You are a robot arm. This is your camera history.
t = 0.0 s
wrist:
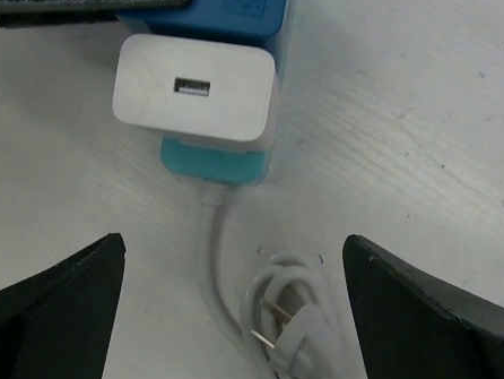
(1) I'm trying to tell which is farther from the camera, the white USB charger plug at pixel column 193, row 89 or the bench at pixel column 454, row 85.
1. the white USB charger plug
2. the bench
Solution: 2.
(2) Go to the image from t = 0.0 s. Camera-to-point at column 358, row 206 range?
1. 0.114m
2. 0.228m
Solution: 2.
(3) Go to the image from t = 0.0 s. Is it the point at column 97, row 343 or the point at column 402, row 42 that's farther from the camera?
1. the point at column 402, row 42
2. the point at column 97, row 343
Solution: 1.
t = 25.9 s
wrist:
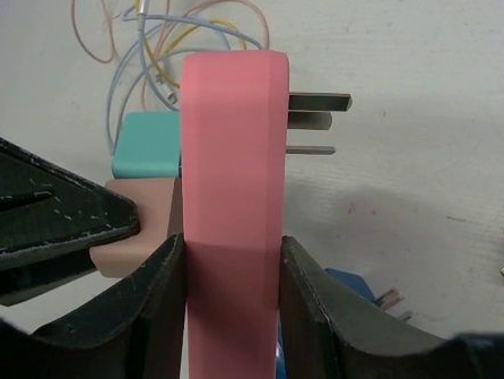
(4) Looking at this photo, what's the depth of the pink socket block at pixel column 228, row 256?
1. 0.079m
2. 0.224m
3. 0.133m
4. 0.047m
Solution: 3.
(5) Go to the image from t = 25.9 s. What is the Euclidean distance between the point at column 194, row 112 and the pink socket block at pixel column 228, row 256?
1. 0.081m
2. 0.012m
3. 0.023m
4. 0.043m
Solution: 4.
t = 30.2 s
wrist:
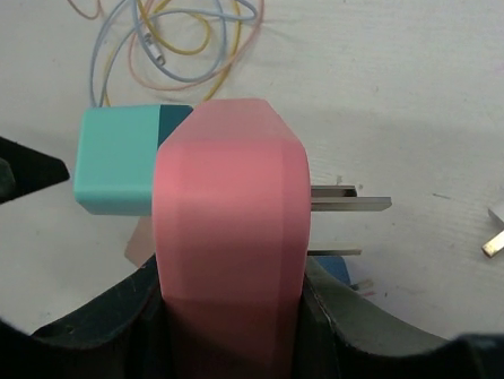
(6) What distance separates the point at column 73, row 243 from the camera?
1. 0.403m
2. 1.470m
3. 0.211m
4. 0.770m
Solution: 1.
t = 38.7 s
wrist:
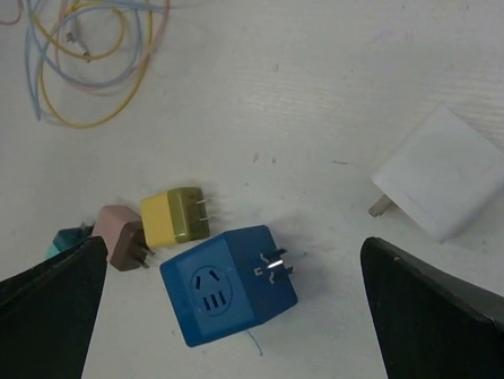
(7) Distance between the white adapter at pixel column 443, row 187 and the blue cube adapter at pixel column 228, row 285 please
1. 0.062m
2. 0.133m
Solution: 2.
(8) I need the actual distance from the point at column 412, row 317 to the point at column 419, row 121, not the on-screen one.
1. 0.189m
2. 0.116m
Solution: 1.
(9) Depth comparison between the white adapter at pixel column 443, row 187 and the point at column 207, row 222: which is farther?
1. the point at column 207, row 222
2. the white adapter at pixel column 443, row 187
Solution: 1.
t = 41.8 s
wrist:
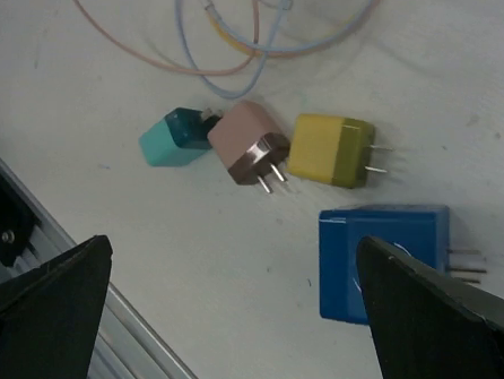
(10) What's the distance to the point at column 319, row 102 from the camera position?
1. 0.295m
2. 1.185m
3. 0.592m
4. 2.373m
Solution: 1.
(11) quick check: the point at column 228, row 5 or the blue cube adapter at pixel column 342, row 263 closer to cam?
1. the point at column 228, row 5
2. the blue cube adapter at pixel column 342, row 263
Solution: 2.
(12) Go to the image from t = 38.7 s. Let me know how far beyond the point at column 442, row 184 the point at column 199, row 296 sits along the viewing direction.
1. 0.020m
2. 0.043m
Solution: 2.
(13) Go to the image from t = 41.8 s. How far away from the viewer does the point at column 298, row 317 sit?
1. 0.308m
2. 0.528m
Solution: 1.
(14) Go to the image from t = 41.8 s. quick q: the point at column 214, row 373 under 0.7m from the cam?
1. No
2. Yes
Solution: 2.
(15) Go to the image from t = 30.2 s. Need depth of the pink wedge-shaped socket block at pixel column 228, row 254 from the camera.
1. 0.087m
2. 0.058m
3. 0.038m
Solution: 1.
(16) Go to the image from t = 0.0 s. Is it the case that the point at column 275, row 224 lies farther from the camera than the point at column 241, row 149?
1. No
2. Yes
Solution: 2.
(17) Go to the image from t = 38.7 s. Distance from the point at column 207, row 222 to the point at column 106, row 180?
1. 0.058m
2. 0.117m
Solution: 2.
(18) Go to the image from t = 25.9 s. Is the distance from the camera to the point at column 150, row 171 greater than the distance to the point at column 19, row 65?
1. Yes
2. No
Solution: 2.
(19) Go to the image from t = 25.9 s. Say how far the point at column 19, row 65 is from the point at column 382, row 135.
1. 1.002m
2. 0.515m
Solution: 2.
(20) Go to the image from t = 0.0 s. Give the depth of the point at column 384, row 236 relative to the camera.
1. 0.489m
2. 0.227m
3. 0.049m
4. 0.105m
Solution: 2.
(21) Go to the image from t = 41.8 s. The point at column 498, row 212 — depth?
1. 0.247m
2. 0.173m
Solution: 1.
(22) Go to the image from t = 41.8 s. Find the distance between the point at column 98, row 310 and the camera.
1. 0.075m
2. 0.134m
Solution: 2.
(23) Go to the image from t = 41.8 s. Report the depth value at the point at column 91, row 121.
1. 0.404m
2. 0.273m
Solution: 1.
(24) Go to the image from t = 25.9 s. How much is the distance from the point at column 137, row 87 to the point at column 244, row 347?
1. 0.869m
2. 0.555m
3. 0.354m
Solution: 3.
